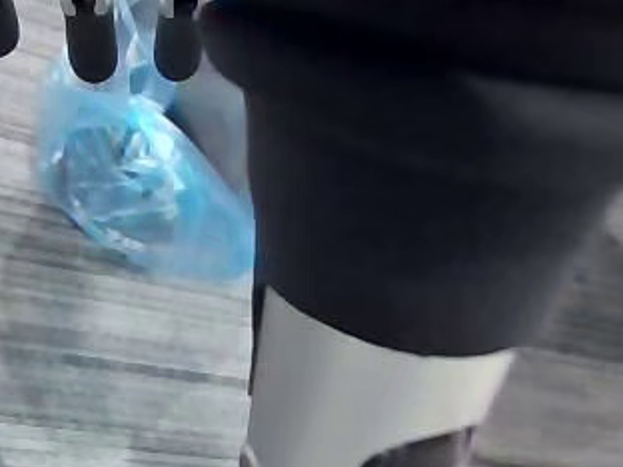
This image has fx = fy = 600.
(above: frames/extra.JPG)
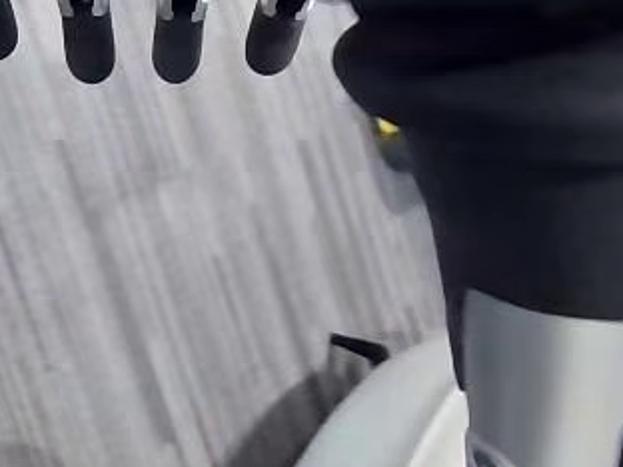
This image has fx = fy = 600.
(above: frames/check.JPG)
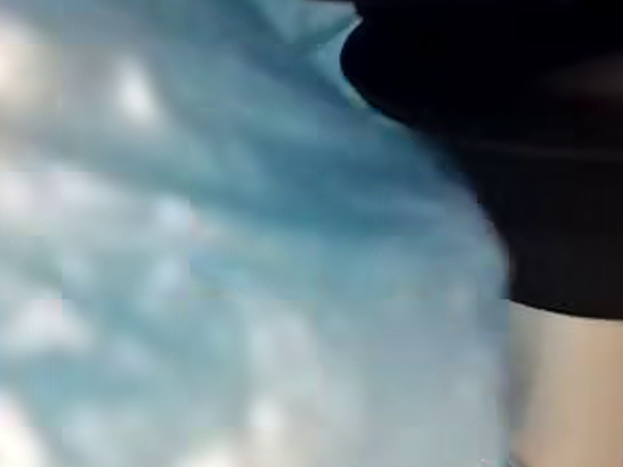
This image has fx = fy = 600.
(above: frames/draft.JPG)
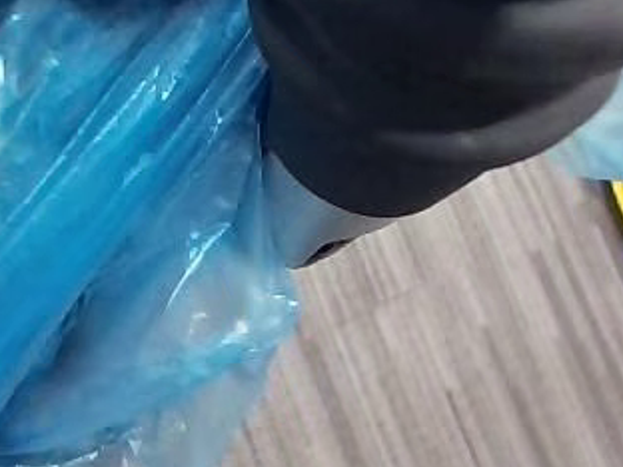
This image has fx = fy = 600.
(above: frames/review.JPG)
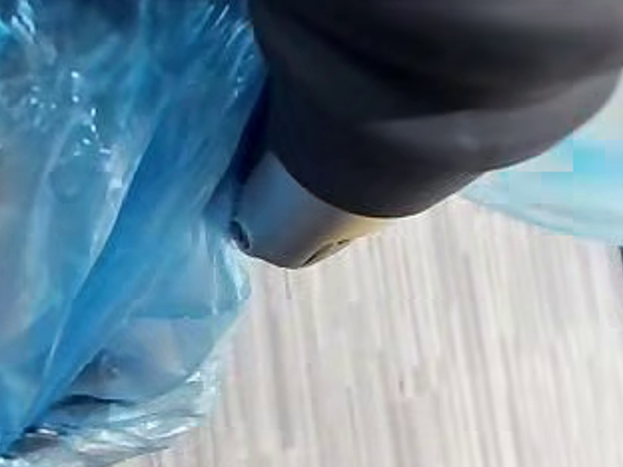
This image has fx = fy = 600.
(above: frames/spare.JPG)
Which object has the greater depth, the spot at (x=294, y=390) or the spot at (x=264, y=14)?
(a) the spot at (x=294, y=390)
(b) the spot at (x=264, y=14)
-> a
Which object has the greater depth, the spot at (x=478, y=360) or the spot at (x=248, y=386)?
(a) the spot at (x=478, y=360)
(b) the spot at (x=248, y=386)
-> a
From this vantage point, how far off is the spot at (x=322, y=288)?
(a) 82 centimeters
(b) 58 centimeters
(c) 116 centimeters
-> c
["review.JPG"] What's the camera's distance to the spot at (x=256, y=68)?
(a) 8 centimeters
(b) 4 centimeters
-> a
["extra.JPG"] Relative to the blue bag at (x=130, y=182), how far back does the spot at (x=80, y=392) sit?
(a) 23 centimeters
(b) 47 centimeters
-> a
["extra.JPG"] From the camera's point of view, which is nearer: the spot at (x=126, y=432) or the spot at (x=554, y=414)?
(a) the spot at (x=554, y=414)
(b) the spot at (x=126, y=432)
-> b
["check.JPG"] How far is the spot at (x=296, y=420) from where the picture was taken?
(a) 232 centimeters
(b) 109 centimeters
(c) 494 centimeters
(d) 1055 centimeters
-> b
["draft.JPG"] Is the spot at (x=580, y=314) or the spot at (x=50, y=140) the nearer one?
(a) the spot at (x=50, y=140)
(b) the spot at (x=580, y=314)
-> a
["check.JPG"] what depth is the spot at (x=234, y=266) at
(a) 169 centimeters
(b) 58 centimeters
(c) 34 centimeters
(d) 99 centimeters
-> d
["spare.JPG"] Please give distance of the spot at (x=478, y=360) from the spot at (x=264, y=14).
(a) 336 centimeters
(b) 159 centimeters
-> b
